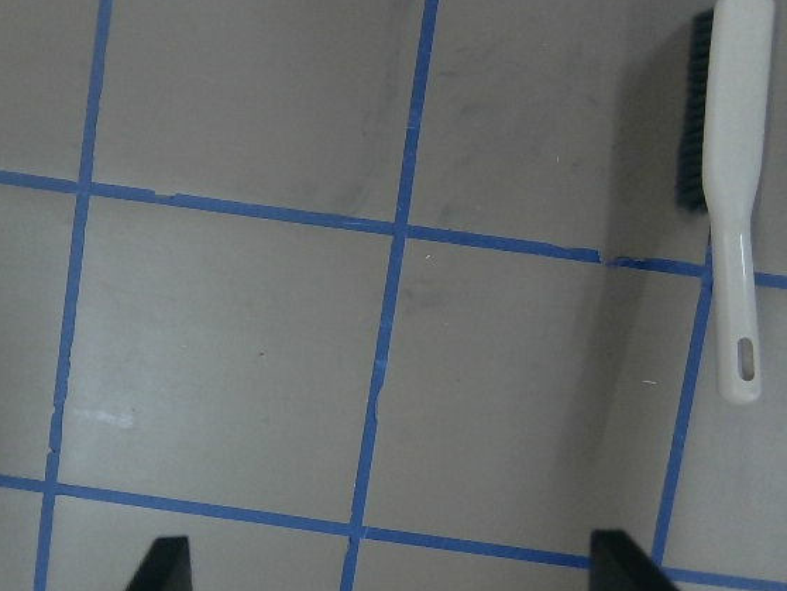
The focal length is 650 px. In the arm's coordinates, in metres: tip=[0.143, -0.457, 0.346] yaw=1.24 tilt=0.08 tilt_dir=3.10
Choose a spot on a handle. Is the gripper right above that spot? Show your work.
Handle: at (732, 247)
Spot straight below the gripper: (367, 380)
Offset right in the image ~ 0.249 m
Offset up in the image ~ 0.094 m
Image right, in the arm's axes = (cos(yaw), sin(yaw)) = (cos(1.24), sin(1.24)) = (0.325, 0.946)
Image up, in the arm's axes = (-sin(yaw), cos(yaw)) = (-0.946, 0.325)
Move = offset right * image right + offset up * image up = 0.249 * (0.325, 0.946) + 0.094 * (-0.946, 0.325) = (-0.008, 0.266) m
New position = tip + move = (0.143, -0.457) + (-0.008, 0.266) = (0.135, -0.191) m
Distance to move = sqrt((-0.008)**2 + 0.266**2) = 0.266 m
Lined up (within 0.02 m)? 0.266 >= 0.02, so no
